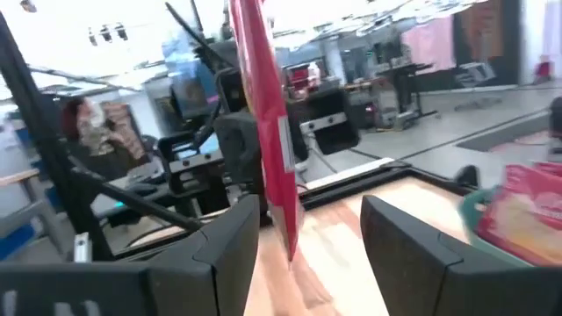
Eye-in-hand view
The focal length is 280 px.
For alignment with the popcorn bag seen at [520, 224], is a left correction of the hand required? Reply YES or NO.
NO

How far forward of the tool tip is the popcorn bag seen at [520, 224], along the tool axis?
0.167 m

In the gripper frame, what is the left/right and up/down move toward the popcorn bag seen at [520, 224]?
right by 0.246 m / down by 0.118 m

